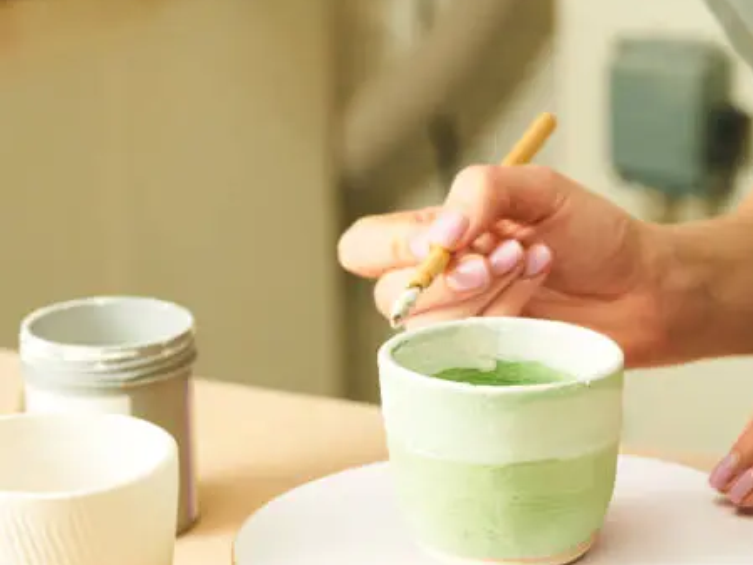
| more distant of the mug rim at <493, 388> / the paintbrush at <443, 253> | The paintbrush |
| the mug rim at <493, 388> estimated length | 3.6 inches |
| estimated width of the paintbrush at <443, 253> | 0.3 inches |
